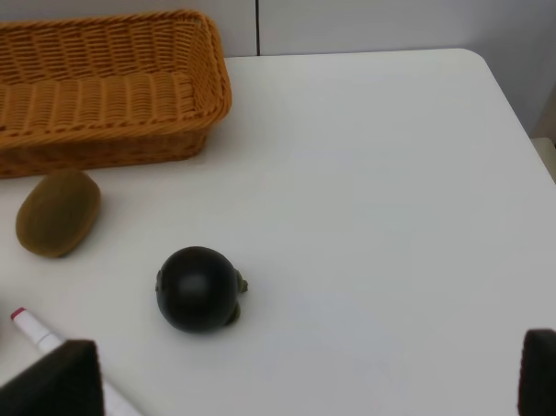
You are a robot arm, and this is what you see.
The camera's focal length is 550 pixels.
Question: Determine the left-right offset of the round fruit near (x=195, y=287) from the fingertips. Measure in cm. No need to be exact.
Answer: Left 7cm.

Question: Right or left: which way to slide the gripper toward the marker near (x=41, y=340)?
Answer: Left.

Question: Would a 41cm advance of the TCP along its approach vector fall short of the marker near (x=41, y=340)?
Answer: No.

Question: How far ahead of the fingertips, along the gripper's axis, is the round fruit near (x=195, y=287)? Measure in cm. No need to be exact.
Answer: Roughly 24cm.

